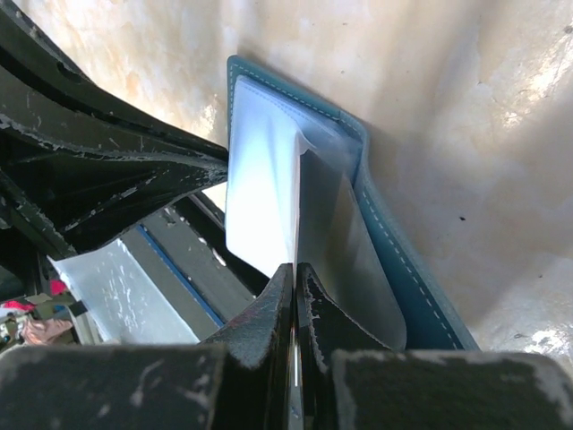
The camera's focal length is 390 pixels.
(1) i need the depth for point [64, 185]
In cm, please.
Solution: 15.3 centimeters
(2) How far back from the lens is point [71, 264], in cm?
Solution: 66.7 centimeters
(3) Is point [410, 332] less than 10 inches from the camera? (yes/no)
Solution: Yes
